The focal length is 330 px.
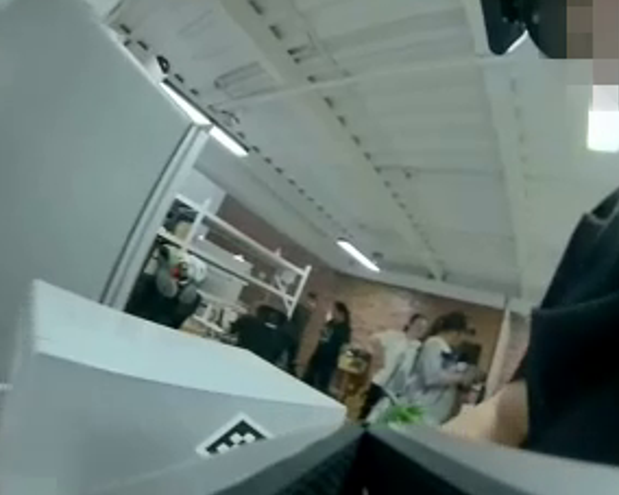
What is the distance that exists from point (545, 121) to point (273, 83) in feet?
7.483

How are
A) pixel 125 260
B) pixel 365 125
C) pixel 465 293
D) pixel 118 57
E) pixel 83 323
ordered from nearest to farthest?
pixel 83 323 < pixel 118 57 < pixel 125 260 < pixel 365 125 < pixel 465 293

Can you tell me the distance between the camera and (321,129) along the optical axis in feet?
9.501

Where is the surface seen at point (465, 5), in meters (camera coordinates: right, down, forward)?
(0.746, -1.230, 1.337)

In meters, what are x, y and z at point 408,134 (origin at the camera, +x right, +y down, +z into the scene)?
(0.861, -1.014, 2.755)

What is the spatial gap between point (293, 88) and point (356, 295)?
287.8 cm

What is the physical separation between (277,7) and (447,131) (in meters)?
1.625

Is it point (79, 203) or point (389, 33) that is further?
point (389, 33)

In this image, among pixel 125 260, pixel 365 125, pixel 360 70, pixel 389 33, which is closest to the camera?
pixel 125 260

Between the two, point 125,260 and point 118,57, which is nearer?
point 118,57

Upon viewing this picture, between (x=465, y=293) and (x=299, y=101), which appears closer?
(x=299, y=101)

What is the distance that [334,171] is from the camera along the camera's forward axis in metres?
3.783

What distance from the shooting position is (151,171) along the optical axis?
0.779 metres

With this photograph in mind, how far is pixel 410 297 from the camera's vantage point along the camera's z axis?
13.921ft

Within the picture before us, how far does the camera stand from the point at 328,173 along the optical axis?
3879mm

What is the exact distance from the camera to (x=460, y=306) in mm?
3994

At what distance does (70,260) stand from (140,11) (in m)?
3.097

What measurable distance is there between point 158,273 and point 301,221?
2.739 meters

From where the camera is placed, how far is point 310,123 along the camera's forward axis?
3.013 meters

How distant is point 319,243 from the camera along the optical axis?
4.612m

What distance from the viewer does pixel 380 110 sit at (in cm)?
265.0

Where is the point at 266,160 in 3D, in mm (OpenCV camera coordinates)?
(-557, -1129, 4212)

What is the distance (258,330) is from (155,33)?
301.2 centimetres
